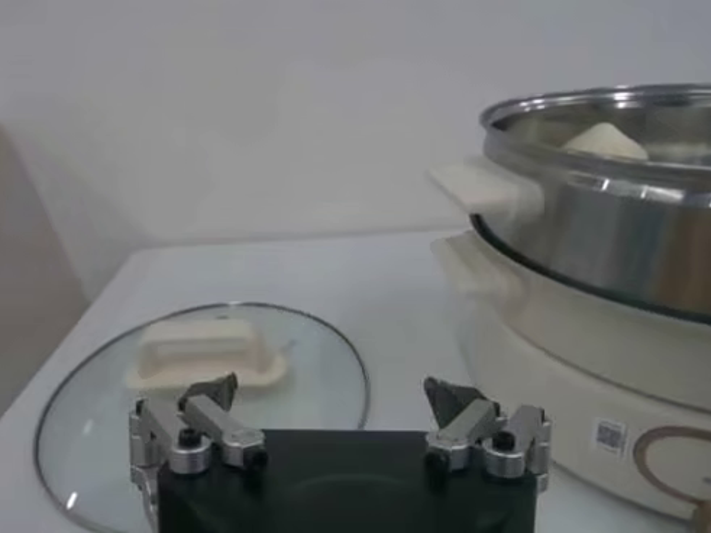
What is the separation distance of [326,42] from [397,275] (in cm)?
30.2

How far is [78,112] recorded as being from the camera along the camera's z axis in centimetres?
61.0

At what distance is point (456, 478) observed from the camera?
0.14 meters

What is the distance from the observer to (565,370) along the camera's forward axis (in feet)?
1.00

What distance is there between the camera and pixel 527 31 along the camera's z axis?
1.966ft

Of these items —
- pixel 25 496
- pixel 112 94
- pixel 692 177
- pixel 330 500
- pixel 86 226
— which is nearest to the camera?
pixel 330 500

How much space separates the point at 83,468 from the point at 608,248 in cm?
37.8

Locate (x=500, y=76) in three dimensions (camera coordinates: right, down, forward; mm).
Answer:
(181, -239, 622)

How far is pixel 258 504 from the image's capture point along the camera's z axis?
12.6cm

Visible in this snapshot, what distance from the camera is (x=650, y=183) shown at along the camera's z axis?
235 millimetres

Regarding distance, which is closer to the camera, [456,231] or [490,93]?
[490,93]

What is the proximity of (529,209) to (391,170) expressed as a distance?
0.40 m

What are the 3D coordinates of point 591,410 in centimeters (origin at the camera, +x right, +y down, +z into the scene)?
(14.1, 8.7, 29.9)

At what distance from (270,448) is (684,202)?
0.691 feet

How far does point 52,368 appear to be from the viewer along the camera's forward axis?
45.1cm

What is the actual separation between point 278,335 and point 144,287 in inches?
8.69

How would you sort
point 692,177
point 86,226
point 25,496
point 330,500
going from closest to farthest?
1. point 330,500
2. point 692,177
3. point 25,496
4. point 86,226

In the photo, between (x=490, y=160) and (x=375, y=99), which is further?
(x=375, y=99)

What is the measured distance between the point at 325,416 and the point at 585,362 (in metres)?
0.20

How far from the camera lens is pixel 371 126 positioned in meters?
0.64

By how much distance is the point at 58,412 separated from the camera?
0.39 m

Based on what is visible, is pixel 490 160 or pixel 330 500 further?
pixel 490 160

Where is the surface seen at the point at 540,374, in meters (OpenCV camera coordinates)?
(0.120, 0.070, 0.320)
